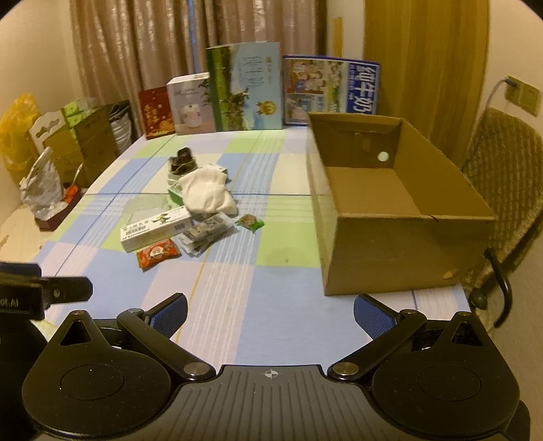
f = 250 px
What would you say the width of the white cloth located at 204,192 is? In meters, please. approx. 0.077 meters
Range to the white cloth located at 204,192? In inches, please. approx. 16.2 inches
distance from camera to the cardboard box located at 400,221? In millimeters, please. approx. 221 millimeters
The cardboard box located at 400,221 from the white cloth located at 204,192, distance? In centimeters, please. approx. 30.9 centimeters
